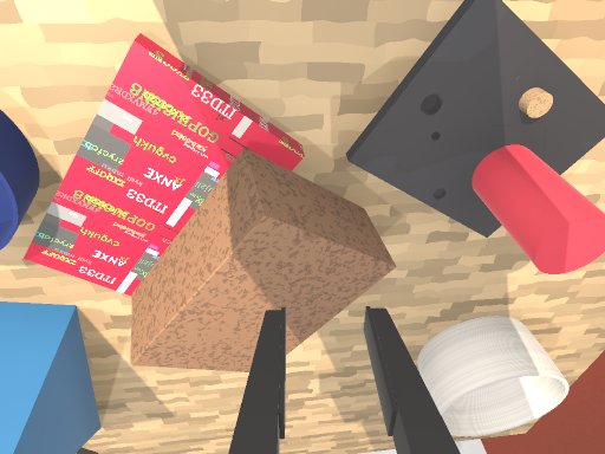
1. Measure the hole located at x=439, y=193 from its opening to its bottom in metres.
0.003 meters.
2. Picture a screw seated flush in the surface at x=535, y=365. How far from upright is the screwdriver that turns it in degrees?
89°.
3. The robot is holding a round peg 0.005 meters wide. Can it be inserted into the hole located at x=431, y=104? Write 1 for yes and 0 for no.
1
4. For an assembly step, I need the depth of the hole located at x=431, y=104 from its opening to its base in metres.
0.006 meters.
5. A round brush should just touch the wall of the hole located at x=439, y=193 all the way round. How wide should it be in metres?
0.007 meters.
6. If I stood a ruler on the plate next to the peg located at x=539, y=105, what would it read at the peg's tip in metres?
0.007 meters.
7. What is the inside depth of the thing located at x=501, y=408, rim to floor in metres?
0.050 meters.
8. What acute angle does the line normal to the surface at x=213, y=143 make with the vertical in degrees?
0°.
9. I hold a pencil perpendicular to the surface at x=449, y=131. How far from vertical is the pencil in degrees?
0°.
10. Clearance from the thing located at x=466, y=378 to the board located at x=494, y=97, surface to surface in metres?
0.099 meters.
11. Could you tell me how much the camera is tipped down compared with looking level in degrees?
50°.
